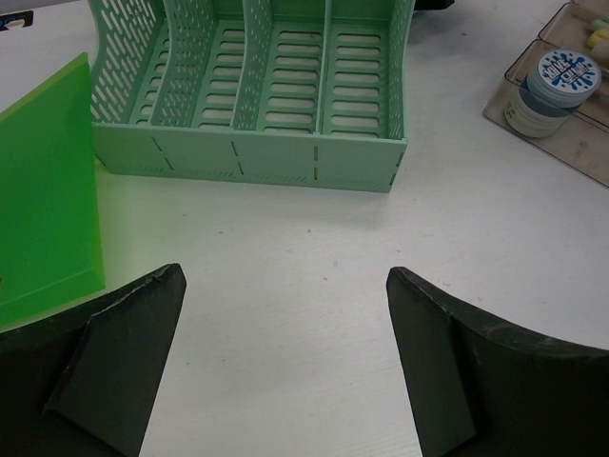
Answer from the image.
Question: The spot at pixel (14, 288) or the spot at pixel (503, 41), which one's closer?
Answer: spot at pixel (14, 288)

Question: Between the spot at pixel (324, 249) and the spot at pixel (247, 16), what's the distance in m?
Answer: 0.253

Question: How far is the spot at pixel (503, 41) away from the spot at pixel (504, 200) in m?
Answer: 0.247

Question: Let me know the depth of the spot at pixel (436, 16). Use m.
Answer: 0.521

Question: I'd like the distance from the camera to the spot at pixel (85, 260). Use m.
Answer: 0.296

